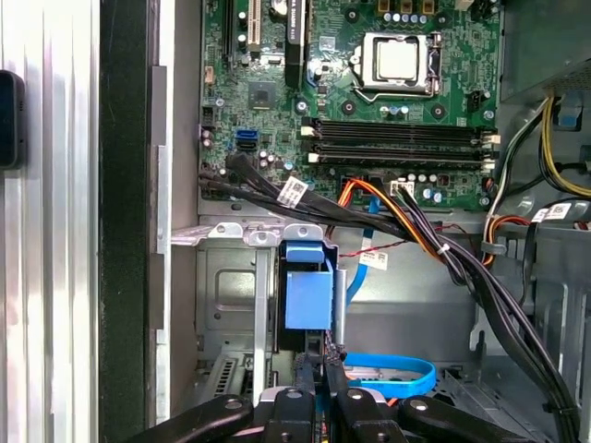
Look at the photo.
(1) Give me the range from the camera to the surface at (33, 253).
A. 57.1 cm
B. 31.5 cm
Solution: B
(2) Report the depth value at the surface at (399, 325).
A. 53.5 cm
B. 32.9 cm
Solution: B
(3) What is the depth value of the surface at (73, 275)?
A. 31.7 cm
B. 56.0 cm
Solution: A
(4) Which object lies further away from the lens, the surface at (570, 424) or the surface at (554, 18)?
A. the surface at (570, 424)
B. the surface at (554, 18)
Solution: B
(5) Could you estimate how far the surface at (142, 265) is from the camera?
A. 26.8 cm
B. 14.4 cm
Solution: B
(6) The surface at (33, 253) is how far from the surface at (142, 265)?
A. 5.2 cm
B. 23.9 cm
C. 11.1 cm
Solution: B
